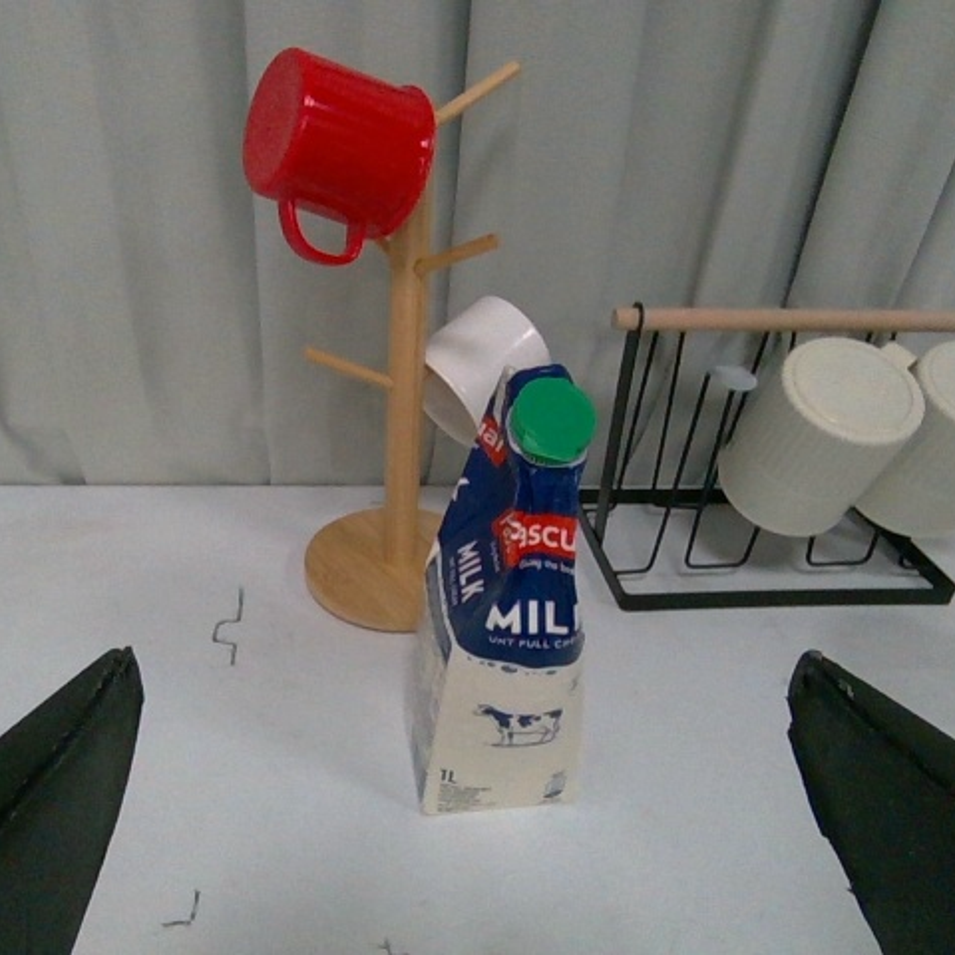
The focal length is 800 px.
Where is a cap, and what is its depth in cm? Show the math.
Location: (552, 412)
Edge pixels: (533, 458), (571, 383)
Size in pixels = √((571 − 533)² + (458 − 383)²) = 84 px
Physical size ≈ 3.2 cm
Depth = focal length × physical size / size in pixels = 800 × 3.2 / 84 = 30.5 cm
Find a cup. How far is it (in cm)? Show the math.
Location: (341, 140)
Edge pixels: (300, 255), (360, 74)
Size in pixels = √((360 − 300)² + (255 − 74)²) = 191 px
Physical size ≈ 8.2 cm
Depth = focal length × physical size / size in pixels = 800 × 8.2 / 191 = 34.3 cm
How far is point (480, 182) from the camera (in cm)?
47.6
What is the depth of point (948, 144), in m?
0.474
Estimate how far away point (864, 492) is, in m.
0.456
